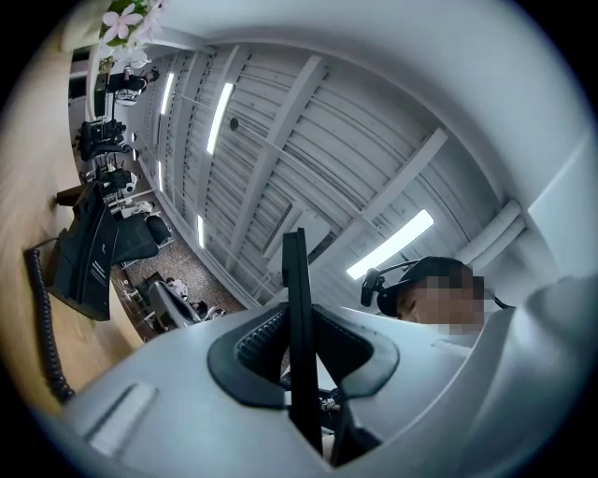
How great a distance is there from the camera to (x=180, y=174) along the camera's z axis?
332.5 cm

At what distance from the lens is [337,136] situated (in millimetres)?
1564

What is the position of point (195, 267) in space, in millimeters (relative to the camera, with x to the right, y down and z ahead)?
(-3043, 908, 3587)

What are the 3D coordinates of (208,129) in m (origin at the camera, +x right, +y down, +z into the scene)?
(-1.949, -2.351, 2.304)

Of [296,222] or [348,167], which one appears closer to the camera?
[348,167]

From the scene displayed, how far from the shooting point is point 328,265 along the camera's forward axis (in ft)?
8.324

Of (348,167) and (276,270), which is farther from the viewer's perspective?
(276,270)

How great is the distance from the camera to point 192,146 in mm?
2803

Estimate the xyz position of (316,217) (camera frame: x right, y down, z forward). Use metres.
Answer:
(0.264, -0.296, 2.057)

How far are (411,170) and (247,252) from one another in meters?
3.641

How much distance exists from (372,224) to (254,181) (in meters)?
1.897

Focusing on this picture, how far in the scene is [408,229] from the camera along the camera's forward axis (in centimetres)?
122.4

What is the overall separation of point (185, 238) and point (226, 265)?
1.671 m

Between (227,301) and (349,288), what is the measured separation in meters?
3.283

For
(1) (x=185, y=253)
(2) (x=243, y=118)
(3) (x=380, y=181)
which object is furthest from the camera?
(1) (x=185, y=253)

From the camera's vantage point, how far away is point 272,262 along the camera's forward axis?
2729 millimetres

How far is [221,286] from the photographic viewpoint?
3.727 metres

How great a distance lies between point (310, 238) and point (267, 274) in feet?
4.974

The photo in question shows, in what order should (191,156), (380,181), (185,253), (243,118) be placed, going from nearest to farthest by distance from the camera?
(380,181) < (243,118) < (191,156) < (185,253)

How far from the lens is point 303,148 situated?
1843mm

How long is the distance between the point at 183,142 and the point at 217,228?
2640 millimetres

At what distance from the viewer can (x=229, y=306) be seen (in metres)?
3.477

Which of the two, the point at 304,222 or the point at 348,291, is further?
the point at 348,291
